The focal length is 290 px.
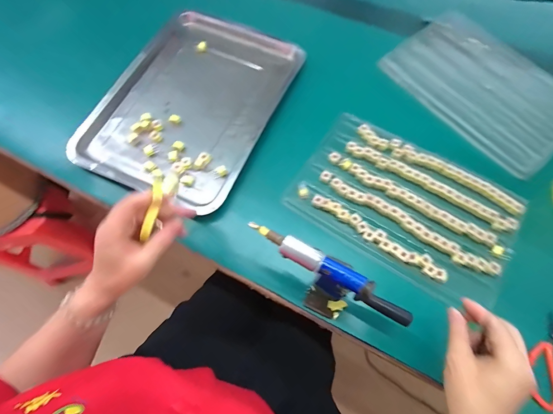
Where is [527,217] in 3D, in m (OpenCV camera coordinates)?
(0.463, 0.018, 0.525)

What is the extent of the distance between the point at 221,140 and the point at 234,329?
0.33 m

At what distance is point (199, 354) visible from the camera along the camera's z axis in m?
0.48

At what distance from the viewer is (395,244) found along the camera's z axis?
1.356 ft

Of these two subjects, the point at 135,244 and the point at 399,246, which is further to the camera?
the point at 399,246

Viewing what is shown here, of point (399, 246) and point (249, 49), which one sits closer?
point (399, 246)

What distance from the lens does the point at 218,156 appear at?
48.8 centimetres

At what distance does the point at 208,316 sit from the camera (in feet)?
1.62

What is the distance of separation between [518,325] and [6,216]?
132.1 cm

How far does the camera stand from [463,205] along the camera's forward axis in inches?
17.09

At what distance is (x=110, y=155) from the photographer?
1.624ft

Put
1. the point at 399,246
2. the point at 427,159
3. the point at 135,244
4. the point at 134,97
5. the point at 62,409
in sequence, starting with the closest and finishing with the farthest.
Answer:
the point at 62,409, the point at 135,244, the point at 399,246, the point at 427,159, the point at 134,97

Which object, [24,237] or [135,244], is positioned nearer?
[135,244]

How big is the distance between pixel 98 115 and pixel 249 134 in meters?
0.27

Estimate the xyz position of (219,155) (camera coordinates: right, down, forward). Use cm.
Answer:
(-9.7, -8.8, 48.8)

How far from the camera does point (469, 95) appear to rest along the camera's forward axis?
54.4cm

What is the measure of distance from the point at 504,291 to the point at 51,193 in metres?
1.21

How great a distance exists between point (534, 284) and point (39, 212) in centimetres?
111.8

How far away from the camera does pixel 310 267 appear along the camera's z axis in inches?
12.11

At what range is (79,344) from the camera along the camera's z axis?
0.34 metres

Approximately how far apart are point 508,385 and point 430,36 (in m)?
0.56

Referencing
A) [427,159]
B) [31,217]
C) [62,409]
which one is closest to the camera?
[62,409]

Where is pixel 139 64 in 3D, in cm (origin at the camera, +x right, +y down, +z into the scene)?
(-26.2, -27.3, 54.3)
